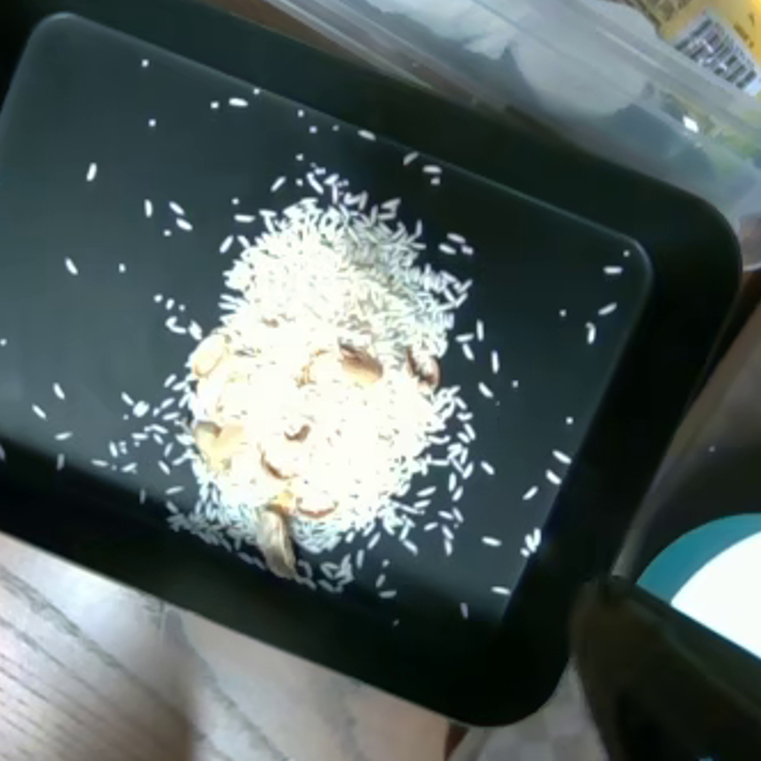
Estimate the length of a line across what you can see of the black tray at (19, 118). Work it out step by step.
Physical span ≈ 19.2 cm
Edge pixels: (160, 597), (370, 74)
Span in the image = √((370 − 160)² + (597 − 74)²) = 564 px
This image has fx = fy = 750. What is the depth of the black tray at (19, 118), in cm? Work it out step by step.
Distance from the camera = focal length × physical span / span in the image = 750 × 19.2 / 564 = 25.5 cm
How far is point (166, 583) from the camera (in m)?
0.258
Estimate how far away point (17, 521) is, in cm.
26.5
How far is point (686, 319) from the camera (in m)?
0.250
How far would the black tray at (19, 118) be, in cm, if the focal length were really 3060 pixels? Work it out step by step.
Distance from the camera = focal length × physical span / span in the image = 3060 × 19.2 / 564 = 104.2 cm
